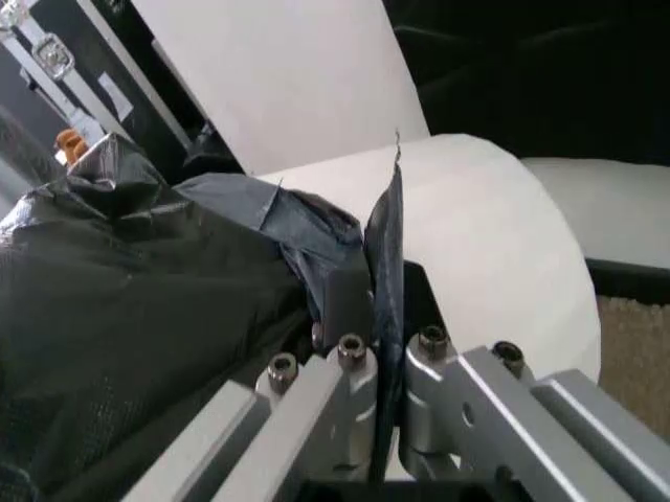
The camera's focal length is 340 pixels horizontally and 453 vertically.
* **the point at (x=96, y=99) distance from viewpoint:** 1.103 metres.
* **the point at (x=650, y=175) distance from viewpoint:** 0.355 metres.
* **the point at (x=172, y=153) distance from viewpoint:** 1.248 metres.
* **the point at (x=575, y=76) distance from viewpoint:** 0.311 metres.
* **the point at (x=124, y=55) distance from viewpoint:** 1.131 metres.
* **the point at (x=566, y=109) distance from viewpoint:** 0.334 metres.
